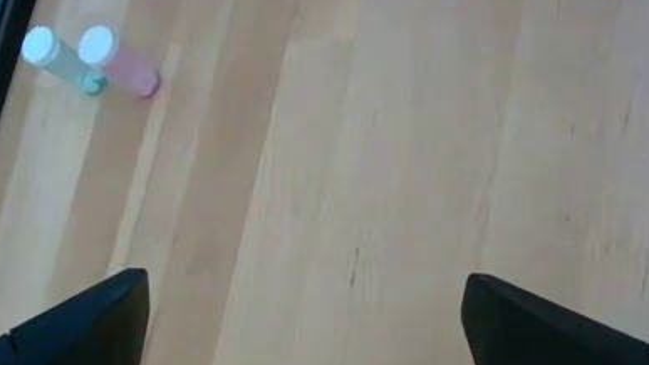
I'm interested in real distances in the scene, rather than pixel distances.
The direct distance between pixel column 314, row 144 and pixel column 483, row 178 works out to 10.2 centimeters.
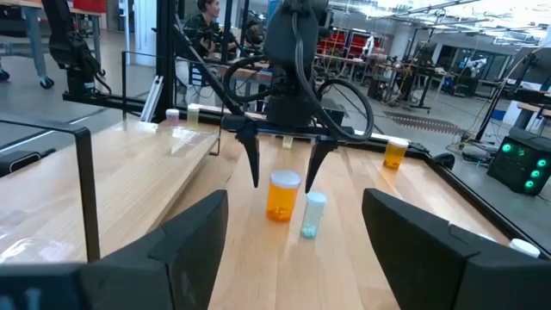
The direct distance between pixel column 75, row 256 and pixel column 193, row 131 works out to 36.2 centimeters.
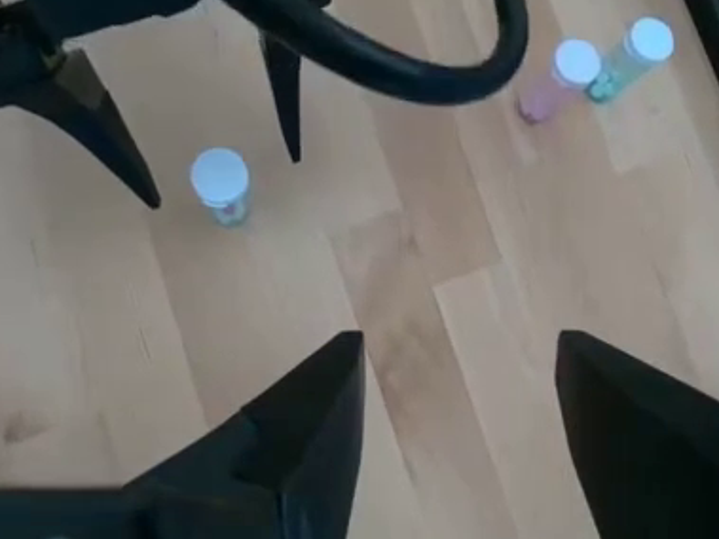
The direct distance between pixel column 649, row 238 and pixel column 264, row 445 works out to 37.2 centimeters.
